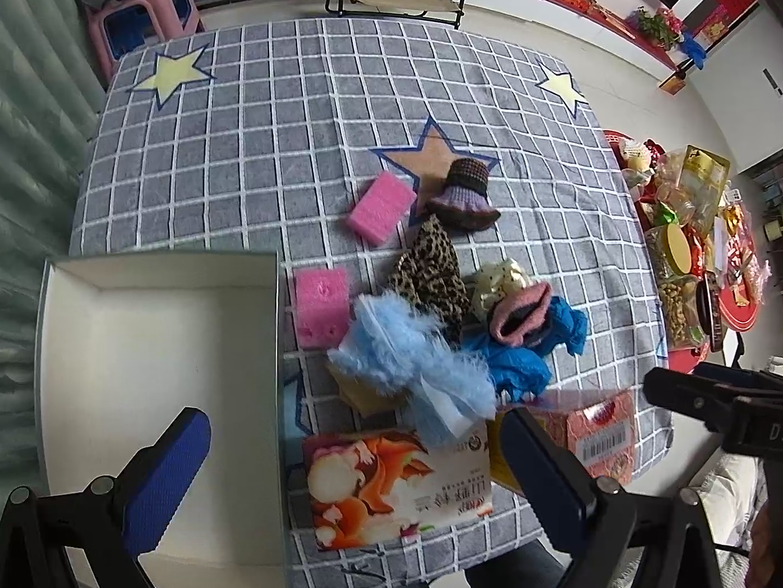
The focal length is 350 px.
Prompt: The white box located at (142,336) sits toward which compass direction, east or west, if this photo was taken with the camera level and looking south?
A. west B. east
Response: B

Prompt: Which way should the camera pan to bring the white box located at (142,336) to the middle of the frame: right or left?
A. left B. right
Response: A

